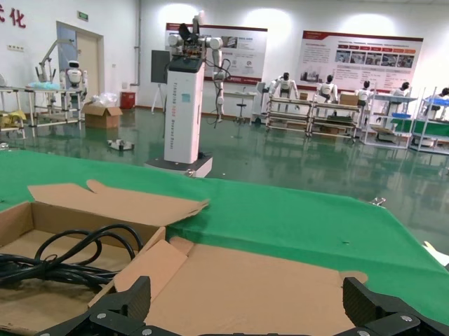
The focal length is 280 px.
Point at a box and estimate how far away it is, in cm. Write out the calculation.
Location: (100, 117)
Endpoints: (85, 115), (118, 118)
Apparent span = sqrt((118 - 85)^2 + (118 - 115)^2) = 33 px
True span ≈ 61.4 cm
Distance = focal length * true span / apparent span = 280 * 61.4 / 33 = 521.0 cm
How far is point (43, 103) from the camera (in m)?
5.058
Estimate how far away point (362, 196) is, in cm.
303.2
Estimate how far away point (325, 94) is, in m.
6.061
